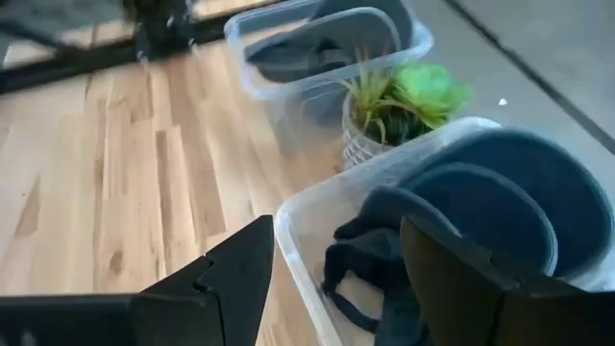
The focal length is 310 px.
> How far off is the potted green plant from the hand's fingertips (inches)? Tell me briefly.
Distance is 10.1in.
